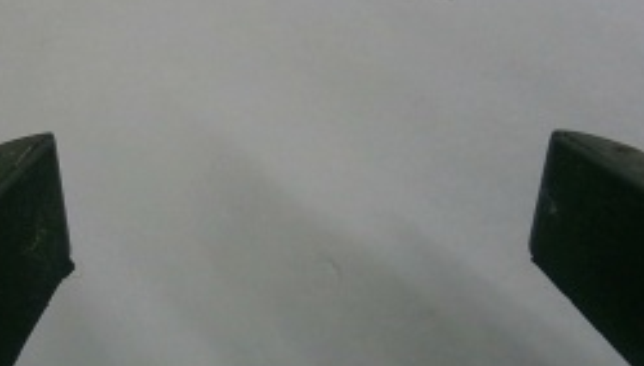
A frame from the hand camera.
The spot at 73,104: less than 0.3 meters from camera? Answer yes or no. Yes
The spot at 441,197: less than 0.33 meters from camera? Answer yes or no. Yes
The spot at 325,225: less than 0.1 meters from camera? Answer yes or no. No
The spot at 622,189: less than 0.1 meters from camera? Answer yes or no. Yes
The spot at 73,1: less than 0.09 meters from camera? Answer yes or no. No
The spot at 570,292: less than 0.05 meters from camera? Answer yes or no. No
